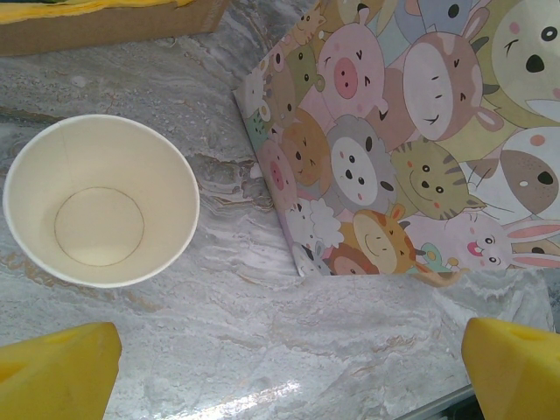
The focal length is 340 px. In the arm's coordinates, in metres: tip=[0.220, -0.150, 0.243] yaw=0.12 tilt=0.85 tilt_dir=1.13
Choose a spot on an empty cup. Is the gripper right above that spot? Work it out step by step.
Empty cup: at (101, 201)
Where the gripper would land: (146, 309)
Offset right in the picture ≈ -0.045 m
Offset up in the picture ≈ 0.081 m
Picture right, in the arm's axes = (cos(yaw), sin(yaw)) = (cos(0.12), sin(0.12)) = (0.993, 0.120)
Picture up, in the arm's axes = (-sin(yaw), cos(yaw)) = (-0.120, 0.993)
Move = offset right · picture right + offset up · picture up = -0.045 · (0.993, 0.120) + 0.081 · (-0.120, 0.993) = (-0.054, 0.075) m
Target = tip + move = (0.220, -0.150) + (-0.054, 0.075) = (0.166, -0.075) m
Distance to move = √((-0.054)² + 0.075²) = 0.092 m
Lined up (within 0.02 m)? 0.092 ≥ 0.02, so no
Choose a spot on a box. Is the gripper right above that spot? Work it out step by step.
Box: at (106, 21)
Where the gripper would land: (146, 309)
Offset right in the picture ≈ -0.059 m
Offset up in the picture ≈ 0.222 m
Picture right, in the arm's axes = (cos(yaw), sin(yaw)) = (cos(0.12), sin(0.12)) = (0.993, 0.120)
Picture up, in the arm's axes = (-sin(yaw), cos(yaw)) = (-0.120, 0.993)
Move = offset right · picture right + offset up · picture up = -0.059 · (0.993, 0.120) + 0.222 · (-0.120, 0.993) = (-0.085, 0.213) m
Target = tip + move = (0.220, -0.150) + (-0.085, 0.213) = (0.135, 0.063) m
Distance to move = √((-0.085)² + 0.213²) = 0.229 m
Lined up (within 0.02 m)? 0.229 ≥ 0.02, so no
